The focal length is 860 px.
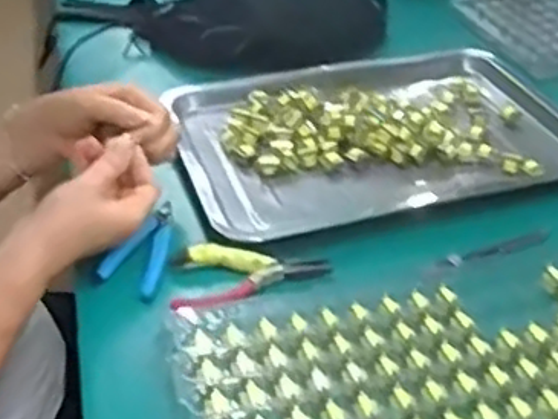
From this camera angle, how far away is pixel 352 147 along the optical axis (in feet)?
2.627

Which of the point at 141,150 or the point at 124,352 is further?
the point at 141,150

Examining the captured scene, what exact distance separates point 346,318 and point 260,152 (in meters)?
0.244

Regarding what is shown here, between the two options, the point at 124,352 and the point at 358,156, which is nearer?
the point at 124,352

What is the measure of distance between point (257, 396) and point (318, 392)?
1.52 inches

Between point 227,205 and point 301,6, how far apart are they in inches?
16.75

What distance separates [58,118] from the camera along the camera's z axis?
0.730m

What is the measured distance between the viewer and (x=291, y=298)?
0.627 m

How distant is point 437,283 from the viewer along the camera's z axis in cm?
62.8

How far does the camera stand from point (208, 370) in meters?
0.564

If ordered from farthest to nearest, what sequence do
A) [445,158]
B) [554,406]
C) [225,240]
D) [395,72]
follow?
[395,72], [445,158], [225,240], [554,406]

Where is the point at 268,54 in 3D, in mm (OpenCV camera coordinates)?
(-12, -185, 1033)

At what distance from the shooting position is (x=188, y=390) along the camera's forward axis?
21.57 inches

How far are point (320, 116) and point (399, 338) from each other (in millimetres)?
291

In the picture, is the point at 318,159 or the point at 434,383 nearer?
the point at 434,383

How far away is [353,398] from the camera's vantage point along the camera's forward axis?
54.2cm

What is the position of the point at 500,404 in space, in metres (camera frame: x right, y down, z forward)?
(0.139, 0.123, 0.528)

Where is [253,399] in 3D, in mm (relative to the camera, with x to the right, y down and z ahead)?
(-16, 119, 545)

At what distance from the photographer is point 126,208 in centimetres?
65.9

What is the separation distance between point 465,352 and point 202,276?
0.209 meters

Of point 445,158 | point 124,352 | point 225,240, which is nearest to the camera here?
point 124,352

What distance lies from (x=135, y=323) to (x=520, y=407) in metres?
0.272

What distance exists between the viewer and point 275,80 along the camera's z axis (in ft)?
2.982
